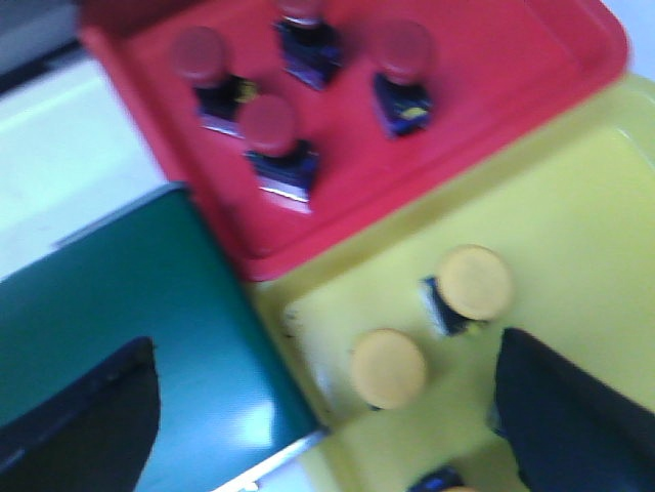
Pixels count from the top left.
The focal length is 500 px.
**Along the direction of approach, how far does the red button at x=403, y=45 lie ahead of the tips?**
21.7 cm

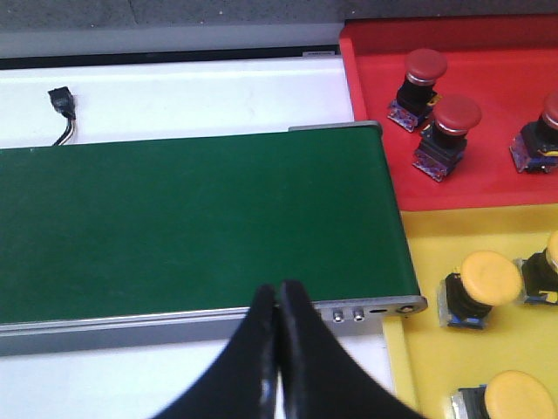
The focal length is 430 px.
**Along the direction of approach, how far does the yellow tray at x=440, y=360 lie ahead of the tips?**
16.5 cm

